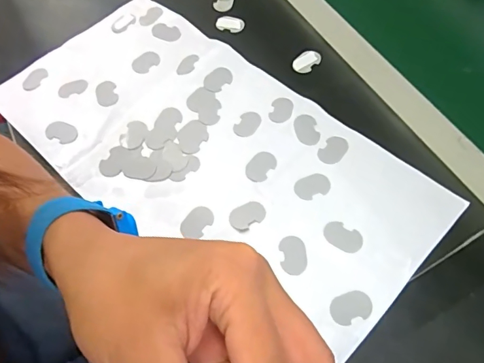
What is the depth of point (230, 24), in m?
0.457
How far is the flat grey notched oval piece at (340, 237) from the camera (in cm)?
32.8
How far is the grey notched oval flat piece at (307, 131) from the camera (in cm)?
38.1
